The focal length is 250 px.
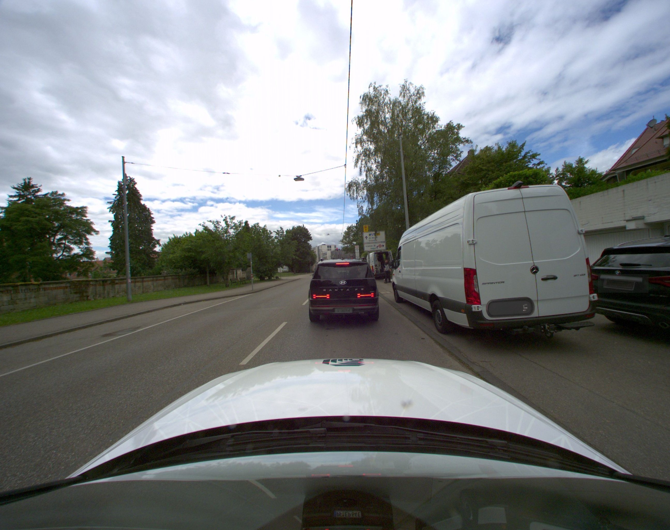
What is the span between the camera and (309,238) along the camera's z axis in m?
59.8

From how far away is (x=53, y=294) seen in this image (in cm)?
1326

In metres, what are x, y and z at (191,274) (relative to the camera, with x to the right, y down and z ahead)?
(-15.98, 1.22, 26.96)

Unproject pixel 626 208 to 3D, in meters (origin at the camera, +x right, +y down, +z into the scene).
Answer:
(9.23, -1.72, 8.05)

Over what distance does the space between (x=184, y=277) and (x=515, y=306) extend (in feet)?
94.0

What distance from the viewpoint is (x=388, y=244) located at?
974 inches

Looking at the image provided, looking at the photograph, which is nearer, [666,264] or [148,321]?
[666,264]

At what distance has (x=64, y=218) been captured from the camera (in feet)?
121

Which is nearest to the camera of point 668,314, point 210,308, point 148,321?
point 668,314

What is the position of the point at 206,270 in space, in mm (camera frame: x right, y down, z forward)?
(-13565, 656, 25589)

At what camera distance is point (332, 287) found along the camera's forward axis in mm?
6102

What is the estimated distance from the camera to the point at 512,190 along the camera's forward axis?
404 cm

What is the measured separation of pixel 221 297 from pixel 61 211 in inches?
1601

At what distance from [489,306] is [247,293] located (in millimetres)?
16653

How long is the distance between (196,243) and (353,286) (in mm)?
23007

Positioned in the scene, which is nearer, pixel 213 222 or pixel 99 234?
pixel 213 222

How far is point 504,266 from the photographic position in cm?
392

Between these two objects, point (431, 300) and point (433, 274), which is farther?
point (431, 300)

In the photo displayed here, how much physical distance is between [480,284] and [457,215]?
122cm

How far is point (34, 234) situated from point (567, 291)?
184ft

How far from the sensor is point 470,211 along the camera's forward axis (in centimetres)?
407

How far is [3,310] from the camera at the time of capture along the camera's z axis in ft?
36.6

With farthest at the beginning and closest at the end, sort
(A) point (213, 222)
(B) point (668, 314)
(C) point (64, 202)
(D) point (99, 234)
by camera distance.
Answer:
1. (D) point (99, 234)
2. (C) point (64, 202)
3. (A) point (213, 222)
4. (B) point (668, 314)
